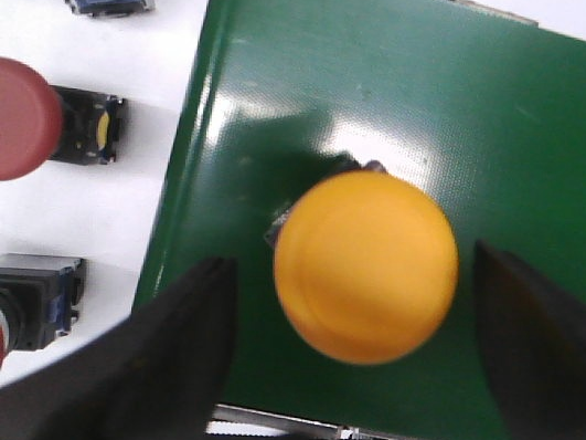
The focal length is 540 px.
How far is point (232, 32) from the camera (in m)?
0.18
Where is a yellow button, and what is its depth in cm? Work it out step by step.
Location: (366, 254)
Edge pixels: (323, 353), (407, 184)
Apparent span = √((407 − 323)² + (353 − 184)²) = 189 px
Actual span ≈ 4.2 cm
Distance from the camera = focal length × actual span / apparent span = 540 × 4.2 / 189 = 12.0 cm
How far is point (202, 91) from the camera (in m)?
0.18
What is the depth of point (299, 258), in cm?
11.8
